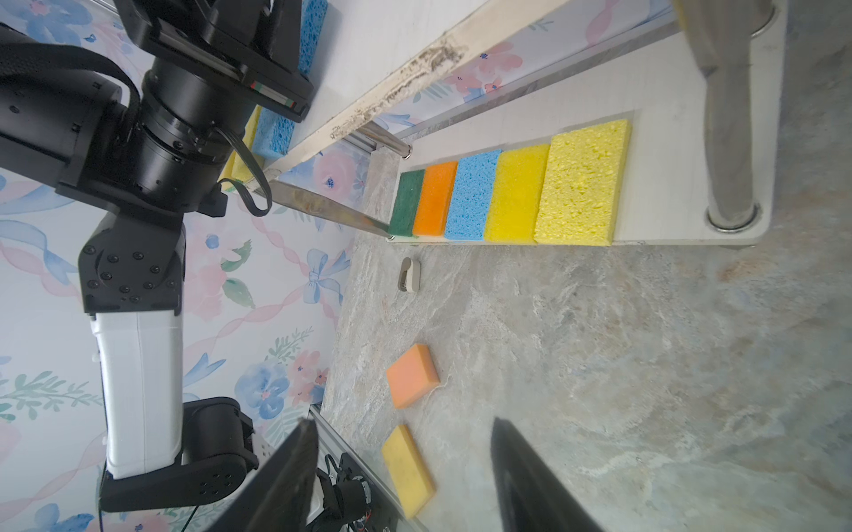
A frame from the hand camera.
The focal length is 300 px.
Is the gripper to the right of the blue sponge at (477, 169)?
no
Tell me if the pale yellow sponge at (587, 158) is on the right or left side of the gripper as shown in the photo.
right
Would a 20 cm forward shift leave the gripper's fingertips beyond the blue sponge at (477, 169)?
no
